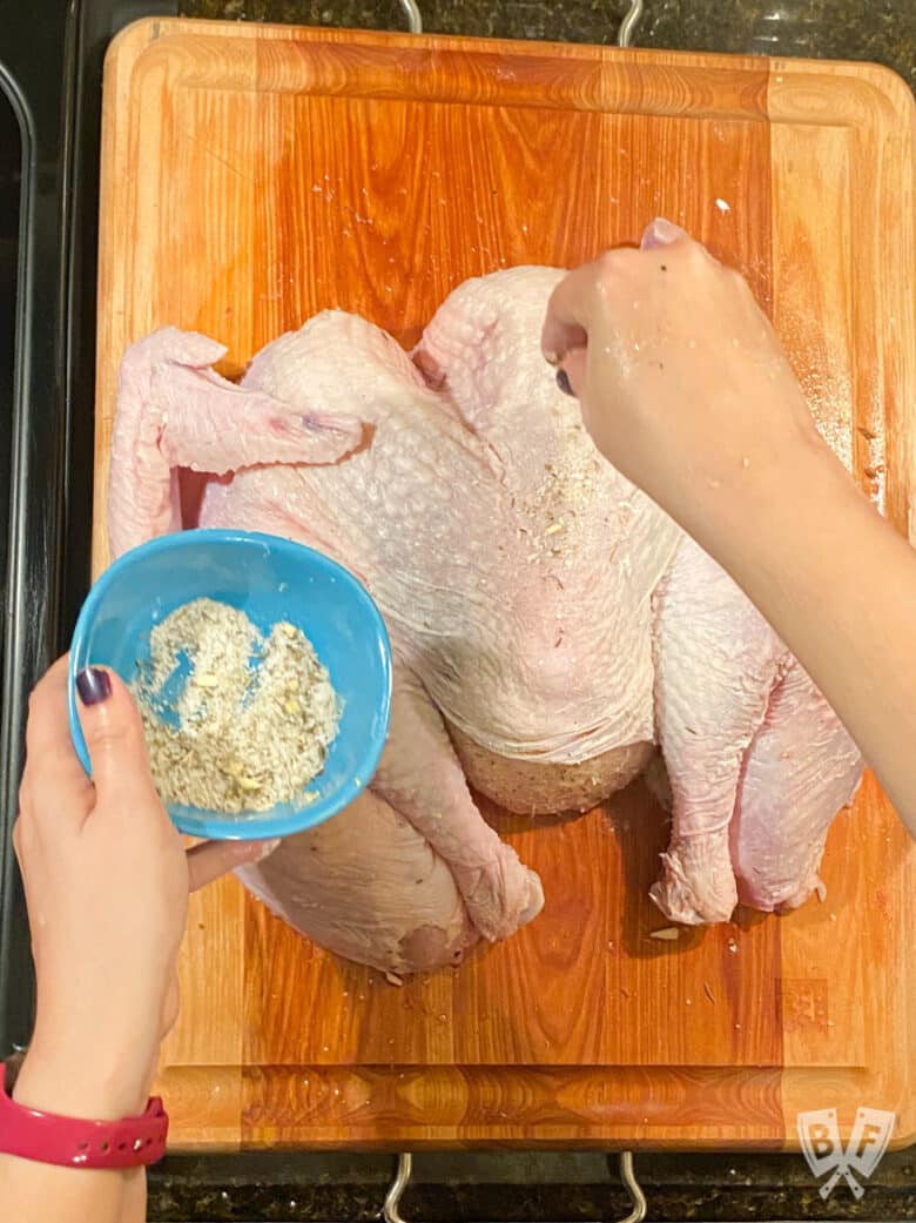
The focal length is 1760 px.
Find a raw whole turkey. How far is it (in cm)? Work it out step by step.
Pixel: (489, 623)
Opposite edges: (170, 329), (751, 904)
Apparent size = √((751 − 170)² + (904 − 329)²) = 817 px
Actual size ≈ 37.4 cm
Distance from the camera = focal length × actual size / apparent size = 1760 × 37.4 / 817 = 80.6 cm
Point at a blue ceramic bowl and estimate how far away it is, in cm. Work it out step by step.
Pixel: (264, 602)
Opposite edges: (125, 556), (382, 746)
Apparent size = √((382 − 125)² + (746 − 556)²) = 320 px
Actual size ≈ 13.5 cm
Distance from the camera = focal length × actual size / apparent size = 1760 × 13.5 / 320 = 74.2 cm
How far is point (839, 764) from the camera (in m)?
0.827
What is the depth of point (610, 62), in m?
0.887
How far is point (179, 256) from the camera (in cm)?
86.2
